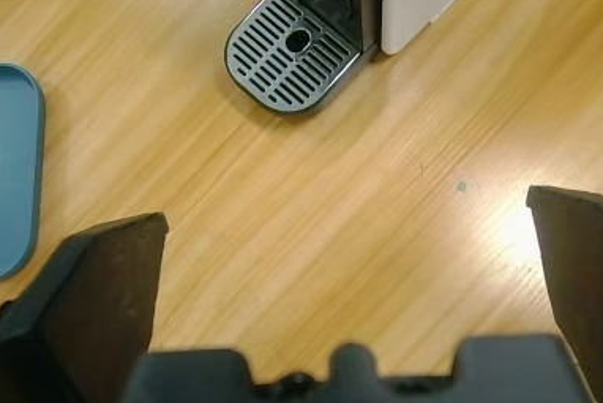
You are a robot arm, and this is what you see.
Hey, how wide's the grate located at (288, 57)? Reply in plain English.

Something like 8.2 cm.

